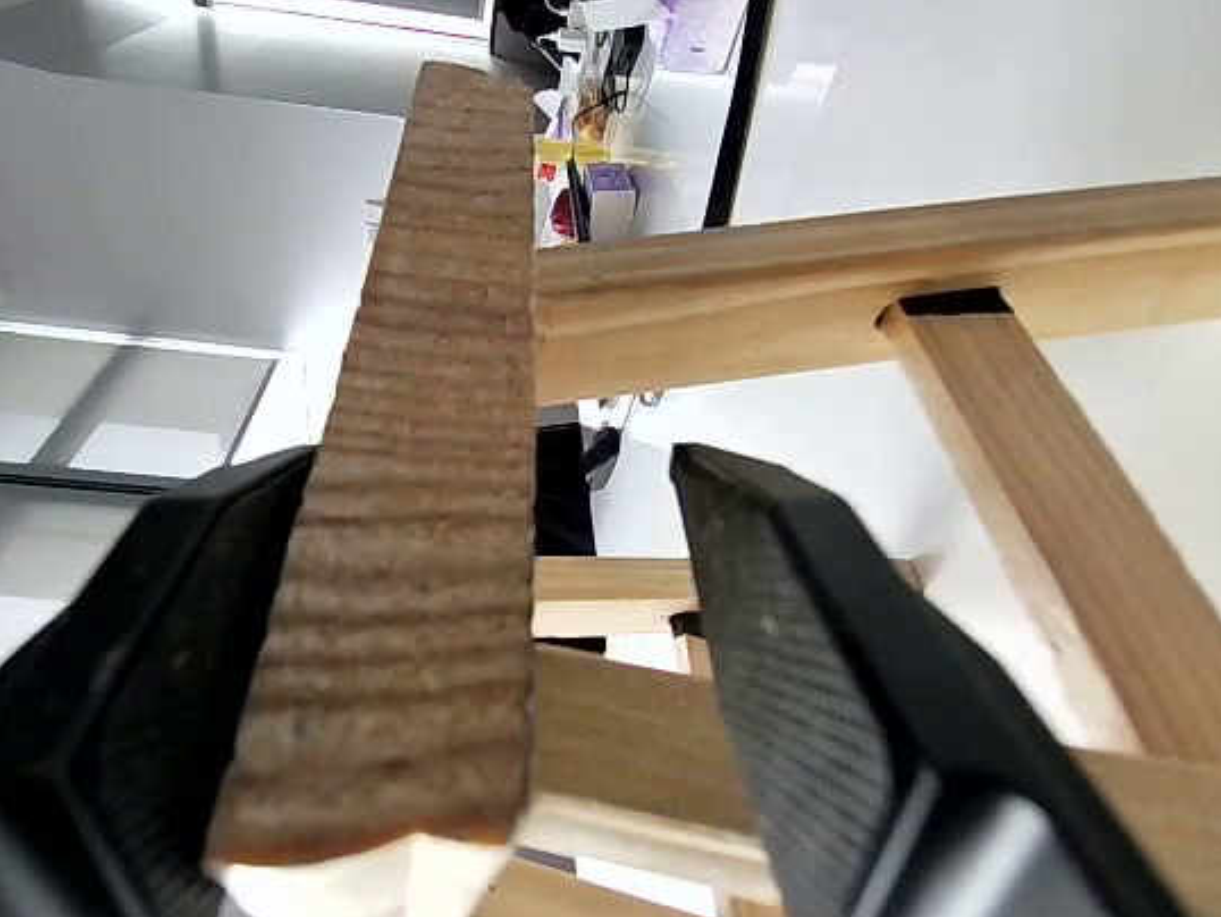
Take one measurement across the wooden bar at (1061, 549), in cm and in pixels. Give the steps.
Physical span ≈ 2.7 cm
Edge pixels: (1013, 579), (1140, 500)
Apparent span = √((1140 − 1013)² + (579 − 500)²) = 150 px
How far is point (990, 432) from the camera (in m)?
0.128
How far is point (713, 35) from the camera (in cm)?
61.4
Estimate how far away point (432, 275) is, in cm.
11.0
